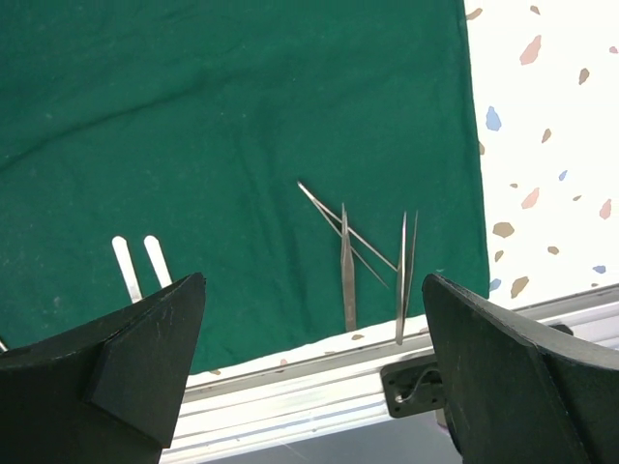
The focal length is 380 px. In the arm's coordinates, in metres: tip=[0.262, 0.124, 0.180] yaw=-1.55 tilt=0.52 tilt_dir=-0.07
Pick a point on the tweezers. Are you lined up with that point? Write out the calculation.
Tweezers: pixel (404, 265)
Going straight down, the gripper lands at: (305, 187)
Gap right in the picture ≈ 0.088 m
Gap up in the picture ≈ -0.074 m
Picture right, in the arm's axes = (cos(yaw), sin(yaw)) = (cos(-1.55), sin(-1.55)) = (0.021, -1.000)
Picture up, in the arm's axes = (-sin(yaw), cos(yaw)) = (1.000, 0.021)
Move = gap right × picture right + gap up × picture up = 0.088 × (0.021, -1.000) + (-0.074) × (1.000, 0.021) = (-0.072, -0.090) m
Goal = tip + move = (0.262, 0.124) + (-0.072, -0.090) = (0.190, 0.034) m
Length of the move = √((-0.072)² + (-0.090)²) = 0.115 m
Lined up (within 0.02 m)? 0.115 ≥ 0.02, so no
